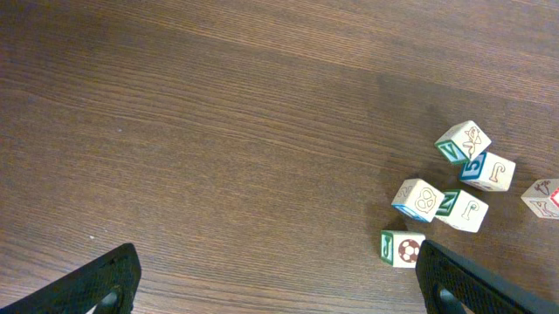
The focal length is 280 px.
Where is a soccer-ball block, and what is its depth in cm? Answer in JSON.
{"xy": [400, 242], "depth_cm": 25.9}
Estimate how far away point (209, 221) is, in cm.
28.2
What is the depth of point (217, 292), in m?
0.273
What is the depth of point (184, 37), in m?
0.309
